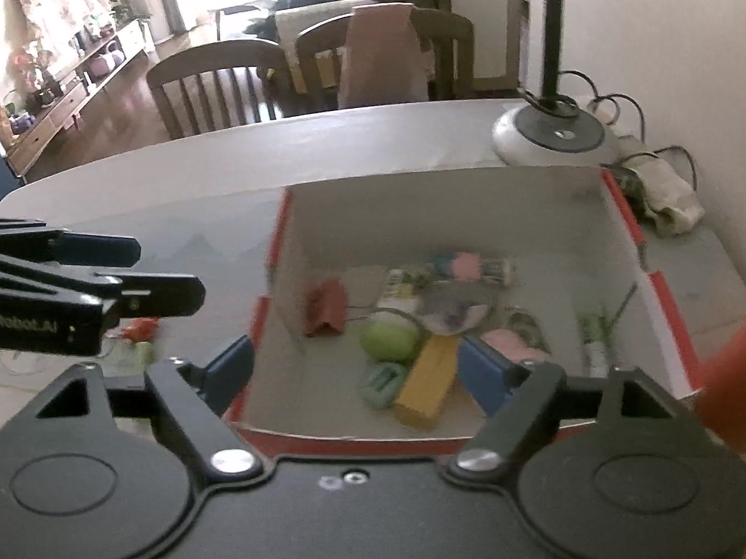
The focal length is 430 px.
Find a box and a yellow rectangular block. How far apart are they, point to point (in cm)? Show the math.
Box: pixel (568, 232), depth ≈ 34.1 cm
Yellow rectangular block: pixel (432, 376), depth ≈ 28.1 cm
Difference across the image ≈ 17.2 cm
Depth difference = 34.1 - 28.1 = 6.0 cm
Distance = sqrt(difference across the image^2 + depth difference^2) = sqrt(17.2^2 + 6.0^2) = 18.2 cm
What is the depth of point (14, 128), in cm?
183.8
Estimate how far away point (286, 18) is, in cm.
146.9
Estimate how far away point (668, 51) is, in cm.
41.6
